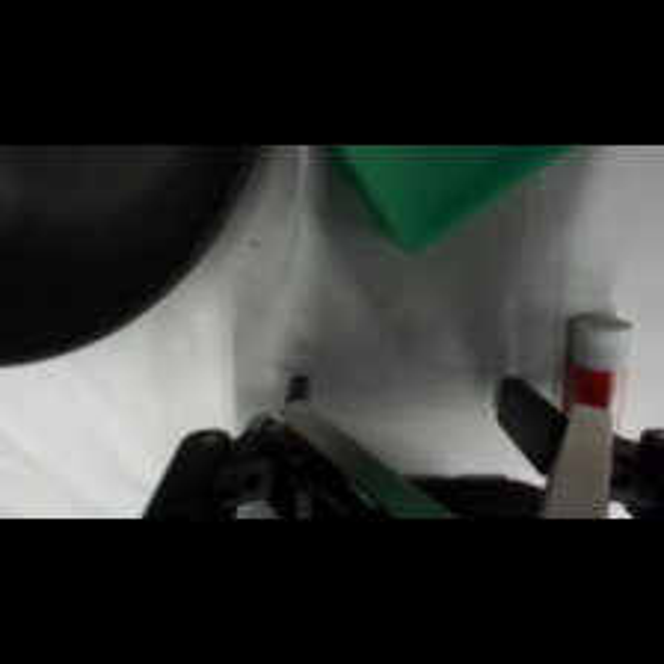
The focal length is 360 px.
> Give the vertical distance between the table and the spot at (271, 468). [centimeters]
6.3
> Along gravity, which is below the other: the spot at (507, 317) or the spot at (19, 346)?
spot at (507, 317)
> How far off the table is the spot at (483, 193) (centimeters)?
4.6
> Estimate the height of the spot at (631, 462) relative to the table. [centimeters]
5.8
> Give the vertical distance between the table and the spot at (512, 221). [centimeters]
0.0
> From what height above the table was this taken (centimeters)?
14.7
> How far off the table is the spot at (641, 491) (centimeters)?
6.2
